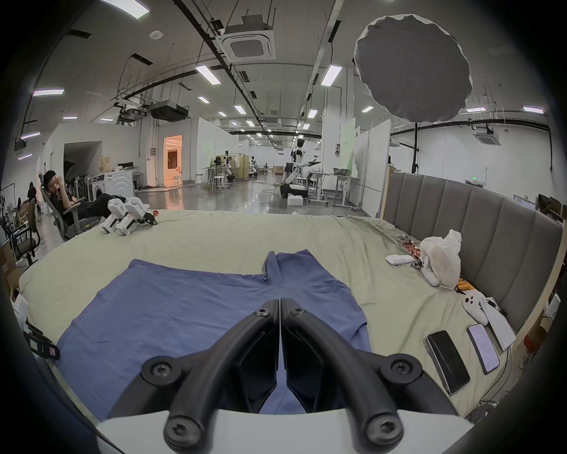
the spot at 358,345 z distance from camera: 23.9 centimeters.
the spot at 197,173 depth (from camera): 605.7 centimeters.
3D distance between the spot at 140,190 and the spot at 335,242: 766.1 centimeters.
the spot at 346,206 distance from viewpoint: 370.9 centimeters.
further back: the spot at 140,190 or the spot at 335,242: The spot at 140,190.
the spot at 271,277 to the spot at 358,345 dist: 26.5 centimeters.
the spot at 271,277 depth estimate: 42.5 centimeters.
